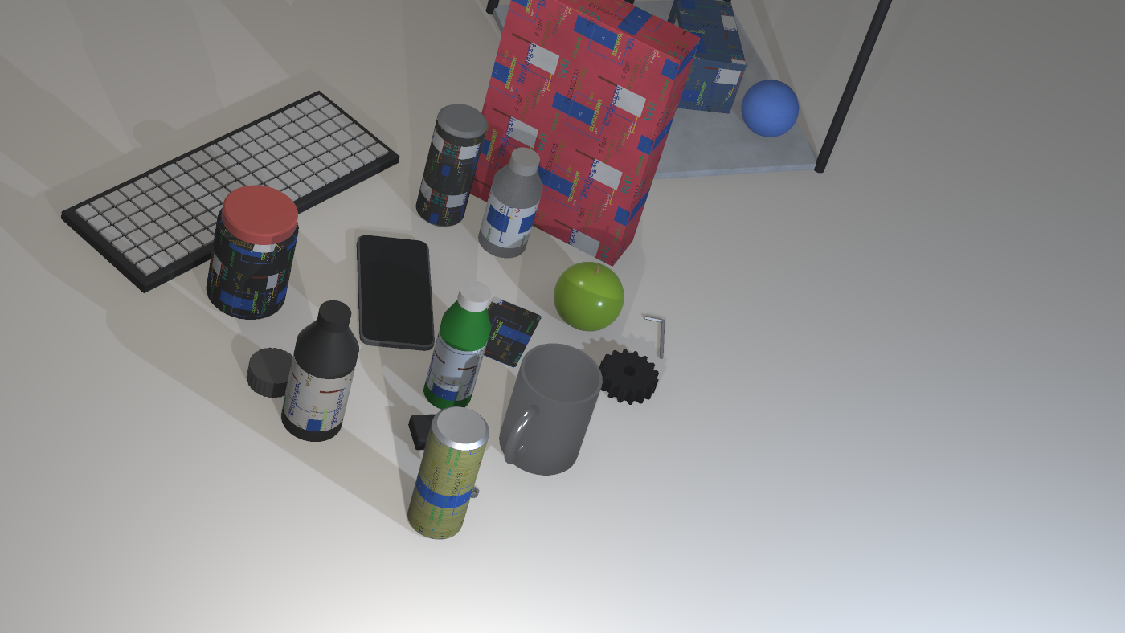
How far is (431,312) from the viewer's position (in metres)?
2.38

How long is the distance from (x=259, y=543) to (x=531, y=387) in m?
0.29

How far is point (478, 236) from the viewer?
2.49 metres

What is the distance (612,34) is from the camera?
2.33 m

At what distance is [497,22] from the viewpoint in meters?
2.76

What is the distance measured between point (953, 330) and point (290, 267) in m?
0.74

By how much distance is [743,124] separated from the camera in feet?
8.91

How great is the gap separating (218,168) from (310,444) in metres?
0.38

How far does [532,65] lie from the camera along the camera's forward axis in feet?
7.86

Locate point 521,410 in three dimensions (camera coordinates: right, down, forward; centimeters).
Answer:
(-4.0, 9.0, 222.5)

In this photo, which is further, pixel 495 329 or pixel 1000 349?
pixel 1000 349

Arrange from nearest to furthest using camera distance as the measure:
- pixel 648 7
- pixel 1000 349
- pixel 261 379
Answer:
pixel 261 379, pixel 1000 349, pixel 648 7

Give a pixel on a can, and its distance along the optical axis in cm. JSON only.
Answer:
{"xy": [447, 472], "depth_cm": 210.8}

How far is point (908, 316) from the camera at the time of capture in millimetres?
2553

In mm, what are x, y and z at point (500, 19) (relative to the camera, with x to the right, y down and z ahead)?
(-74, -351, 2754)

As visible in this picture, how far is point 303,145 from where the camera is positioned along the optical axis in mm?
2505

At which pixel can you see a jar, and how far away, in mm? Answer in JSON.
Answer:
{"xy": [252, 252], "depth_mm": 2253}

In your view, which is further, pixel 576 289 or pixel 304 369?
pixel 576 289

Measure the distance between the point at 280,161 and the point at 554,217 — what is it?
29.8 cm
